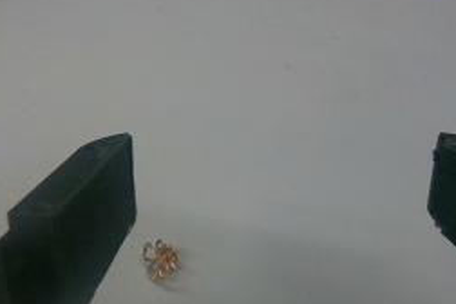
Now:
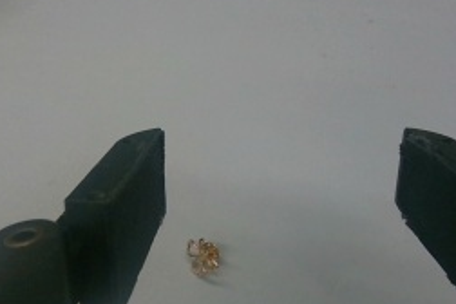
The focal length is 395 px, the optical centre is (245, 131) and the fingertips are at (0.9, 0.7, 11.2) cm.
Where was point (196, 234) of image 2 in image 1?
[153, 236]
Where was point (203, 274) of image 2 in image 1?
[160, 279]
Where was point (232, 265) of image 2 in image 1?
[194, 270]
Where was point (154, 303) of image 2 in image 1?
out of view
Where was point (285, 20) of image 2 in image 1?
[251, 35]
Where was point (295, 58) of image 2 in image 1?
[263, 71]
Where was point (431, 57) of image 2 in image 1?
[395, 72]
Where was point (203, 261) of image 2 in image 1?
[160, 265]
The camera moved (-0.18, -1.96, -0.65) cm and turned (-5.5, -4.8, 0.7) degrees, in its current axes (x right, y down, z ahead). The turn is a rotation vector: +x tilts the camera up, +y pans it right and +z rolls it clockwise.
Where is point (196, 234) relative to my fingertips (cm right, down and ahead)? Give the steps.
In image 1: (153, 236)
Lens distortion: small
Corrected for the turn = (153, 236) rotated by (5.5, 4.8, -0.7) degrees = (190, 196)
Shift in y = 196 − 234 = -38 px
Pixels from centre = 196 − 131 = 65 px
Depth = (focal length × move down − pixels from centre × move ahead) ÷ shift = (395 × (-1.96) − 65 × (-0.65)) ÷ (-38) = (-774.2 − (-42.25)) ÷ (-38) = -731.95 ÷ (-38) = 19.3 cm
Right of the camera = (x − centre x) × depth ÷ focal length = (196 − 245) × 19.3 ÷ 395 = -2.4 cm
Down from the camera = (y − centre y) × depth ÷ focal length = (234 − 131) × 19.3 ÷ 395 = 5.0 cm
Offset = (right, down, depth) − fingertips = (-2.4, 5.0, 19.3) − (0.9, 0.7, 11.2) = (-3.3, 4.3, 8.1) cm
Between the fingers? no
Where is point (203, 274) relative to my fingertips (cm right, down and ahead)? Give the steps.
In image 1: (160, 279)
Lens distortion: small
Corrected for the turn = (160, 279) rotated by (5.5, 4.8, -0.7) degrees = (198, 236)
Shift in y = 236 − 274 = -38 px
Pixels from centre = 236 − 131 = 105 px
Depth = (focal length × move down − pixels from centre × move ahead) ÷ shift = (395 × (-1.96) − 105 × (-0.65)) ÷ (-38) = (-774.2 − (-68.25)) ÷ (-38) = -705.95 ÷ (-38) = 18.6 cm
Right of the camera = (x − centre x) × depth ÷ focal length = (203 − 245) × 18.6 ÷ 395 = -2.0 cm
Down from the camera = (y − centre y) × depth ÷ focal length = (274 − 131) × 18.6 ÷ 395 = 6.7 cm
Offset = (right, down, depth) − fingertips = (-2.0, 6.7, 18.6) − (0.9, 0.7, 11.2) = (-2.9, 6.0, 7.4) cm
Between the fingers? no
